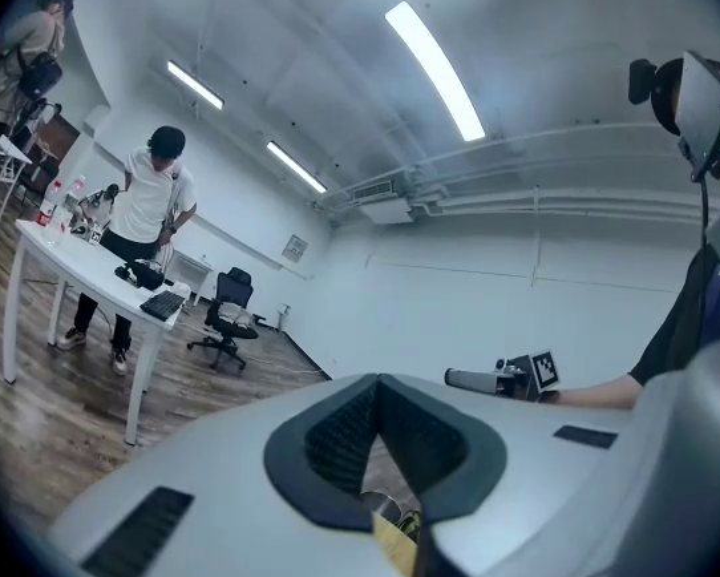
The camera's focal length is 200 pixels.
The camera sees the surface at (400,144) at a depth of 2.47 metres.
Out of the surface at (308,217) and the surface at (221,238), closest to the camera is the surface at (221,238).
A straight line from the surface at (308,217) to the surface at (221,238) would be 2.18 metres long.
